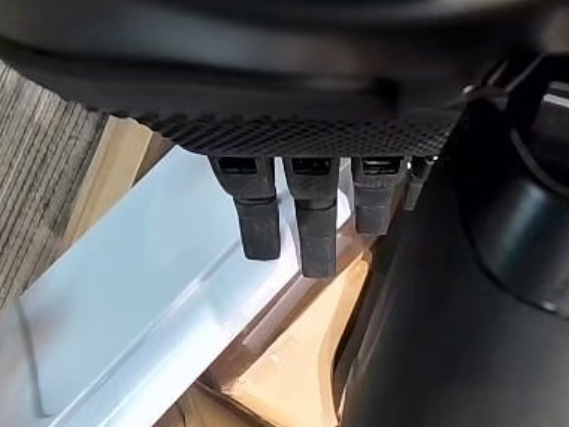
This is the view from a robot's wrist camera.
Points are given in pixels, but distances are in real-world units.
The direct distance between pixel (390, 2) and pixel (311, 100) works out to 16 mm.
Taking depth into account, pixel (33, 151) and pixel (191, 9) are 593 mm apart.
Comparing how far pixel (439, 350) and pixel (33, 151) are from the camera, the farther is pixel (33, 151).
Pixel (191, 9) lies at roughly 48 mm from the camera.
